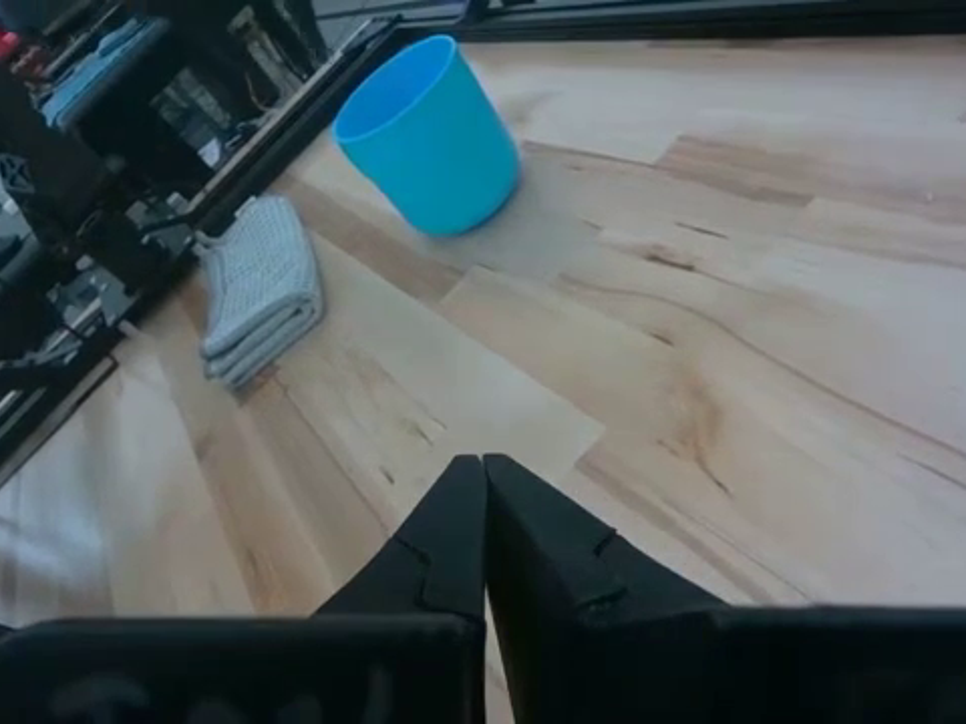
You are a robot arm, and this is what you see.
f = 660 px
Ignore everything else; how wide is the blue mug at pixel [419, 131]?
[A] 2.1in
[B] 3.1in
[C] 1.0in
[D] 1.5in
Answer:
[B] 3.1in
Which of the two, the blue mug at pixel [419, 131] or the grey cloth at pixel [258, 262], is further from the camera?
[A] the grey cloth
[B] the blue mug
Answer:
[A] the grey cloth
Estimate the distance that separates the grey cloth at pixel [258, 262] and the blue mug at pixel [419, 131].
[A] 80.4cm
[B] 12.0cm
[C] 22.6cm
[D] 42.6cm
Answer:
[C] 22.6cm
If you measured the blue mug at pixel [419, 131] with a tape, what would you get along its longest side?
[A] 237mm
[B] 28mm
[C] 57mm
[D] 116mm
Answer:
[D] 116mm
